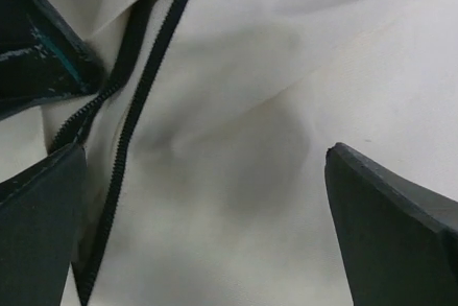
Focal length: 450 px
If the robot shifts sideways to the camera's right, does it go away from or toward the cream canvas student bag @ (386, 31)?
toward
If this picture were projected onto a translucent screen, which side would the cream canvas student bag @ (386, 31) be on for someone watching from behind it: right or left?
left
